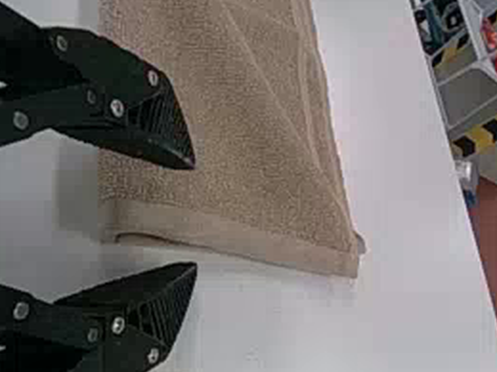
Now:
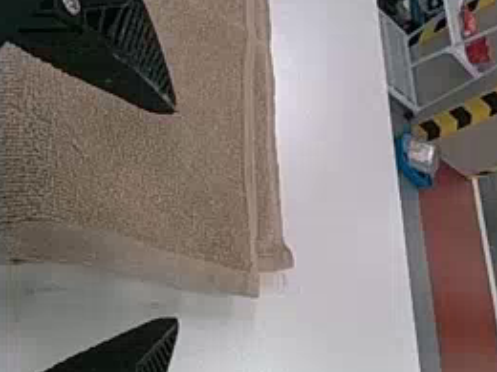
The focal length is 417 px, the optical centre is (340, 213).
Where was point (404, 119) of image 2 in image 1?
hidden
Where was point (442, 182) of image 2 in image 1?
[483, 196]
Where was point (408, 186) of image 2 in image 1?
hidden
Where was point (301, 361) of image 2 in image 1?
out of view
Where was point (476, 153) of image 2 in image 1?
out of view
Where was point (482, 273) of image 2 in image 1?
out of view
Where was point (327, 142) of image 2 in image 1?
[395, 179]
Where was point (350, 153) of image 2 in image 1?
[418, 188]
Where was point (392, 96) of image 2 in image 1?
hidden
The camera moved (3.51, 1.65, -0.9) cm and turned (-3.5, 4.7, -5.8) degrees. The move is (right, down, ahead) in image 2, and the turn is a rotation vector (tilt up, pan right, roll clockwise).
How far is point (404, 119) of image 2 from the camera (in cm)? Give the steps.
In image 1: hidden, so can't triangulate
Estimated depth ≈ 239.7 cm
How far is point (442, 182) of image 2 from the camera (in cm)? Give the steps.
In image 1: (483, 196)
Lens distortion: small
With the camera's turn undone = (483, 196) rotated by (3.5, -4.7, 5.8) degrees = (448, 184)
Parallax in x = 448 − 442 = 6 px, too small to triangulate
Estimated depth ≈ 260.8 cm
